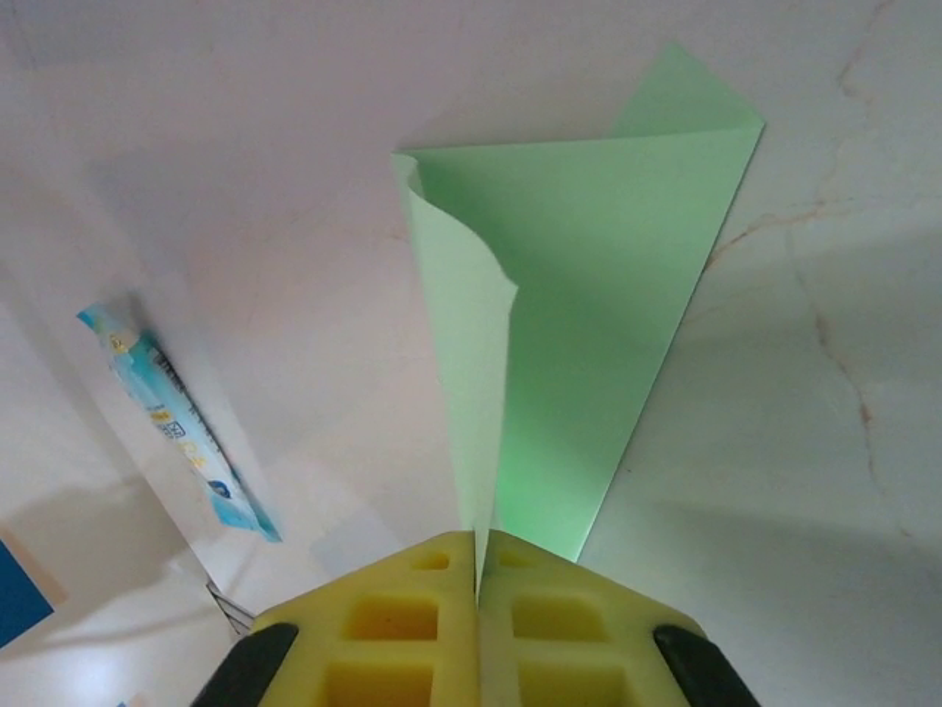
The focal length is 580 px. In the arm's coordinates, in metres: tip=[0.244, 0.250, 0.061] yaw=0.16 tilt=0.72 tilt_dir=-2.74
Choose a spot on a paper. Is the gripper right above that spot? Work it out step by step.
Paper: at (604, 227)
Spot straight below the gripper: (624, 408)
Offset right in the image ~ -0.010 m
Offset up in the image ~ 0.038 m
Image right, in the arm's axes = (cos(yaw), sin(yaw)) = (cos(0.16), sin(0.16)) = (0.987, 0.159)
Image up, in the arm's axes = (-sin(yaw), cos(yaw)) = (-0.159, 0.987)
Move = offset right * image right + offset up * image up = -0.010 * (0.987, 0.159) + 0.038 * (-0.159, 0.987) = (-0.016, 0.036) m
New position = tip + move = (0.244, 0.250) + (-0.016, 0.036) = (0.228, 0.286) m
Length of the move = sqrt((-0.016)**2 + 0.036**2) = 0.039 m
Lined up (within 0.02 m)? 0.039 >= 0.02, so no
